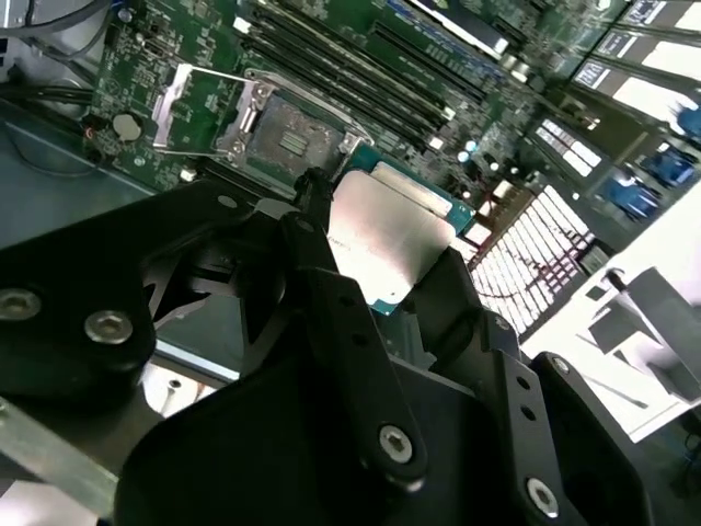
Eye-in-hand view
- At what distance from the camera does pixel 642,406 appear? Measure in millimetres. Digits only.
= 495
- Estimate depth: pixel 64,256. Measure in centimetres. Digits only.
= 7.1
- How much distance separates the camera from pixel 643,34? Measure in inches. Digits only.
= 11.0
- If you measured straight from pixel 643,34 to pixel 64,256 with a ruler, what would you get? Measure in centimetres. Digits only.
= 34.8
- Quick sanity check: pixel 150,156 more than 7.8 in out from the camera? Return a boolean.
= true
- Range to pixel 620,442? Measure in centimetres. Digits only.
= 9.2
